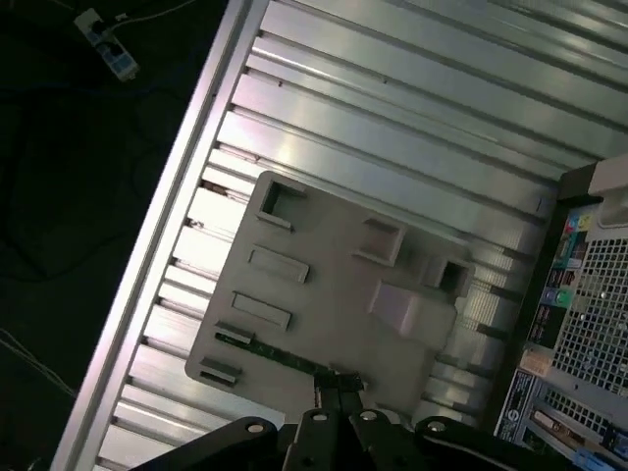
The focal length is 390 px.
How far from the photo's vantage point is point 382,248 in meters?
0.359

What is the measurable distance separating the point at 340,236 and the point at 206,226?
0.130m

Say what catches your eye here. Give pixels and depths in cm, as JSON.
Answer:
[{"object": "bare table slats", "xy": [392, 109], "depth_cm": 38.3}, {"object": "table rail", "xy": [178, 246], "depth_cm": 37.1}, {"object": "upright post", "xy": [402, 305], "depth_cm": 24.7}, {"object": "grey fixture", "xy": [334, 295], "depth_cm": 36.6}]

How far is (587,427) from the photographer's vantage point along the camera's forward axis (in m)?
0.271

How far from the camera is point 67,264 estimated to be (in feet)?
3.839

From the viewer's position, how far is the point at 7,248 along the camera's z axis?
1.165 meters

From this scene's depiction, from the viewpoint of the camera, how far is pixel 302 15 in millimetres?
383

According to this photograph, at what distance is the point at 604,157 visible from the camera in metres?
0.384

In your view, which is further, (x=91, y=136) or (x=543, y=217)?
(x=91, y=136)

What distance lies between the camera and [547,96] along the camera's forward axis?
0.387 m

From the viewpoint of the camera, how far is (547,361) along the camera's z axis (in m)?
0.323

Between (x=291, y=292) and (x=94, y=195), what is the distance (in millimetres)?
1058

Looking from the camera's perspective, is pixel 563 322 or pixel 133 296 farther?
pixel 133 296

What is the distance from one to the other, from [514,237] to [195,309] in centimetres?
31.9

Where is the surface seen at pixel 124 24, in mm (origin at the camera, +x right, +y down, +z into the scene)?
(-591, -674, 1195)

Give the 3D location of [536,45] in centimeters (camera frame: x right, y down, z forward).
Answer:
(22.5, -19.7, 38.8)

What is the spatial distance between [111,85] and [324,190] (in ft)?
3.676

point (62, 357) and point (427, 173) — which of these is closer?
point (427, 173)
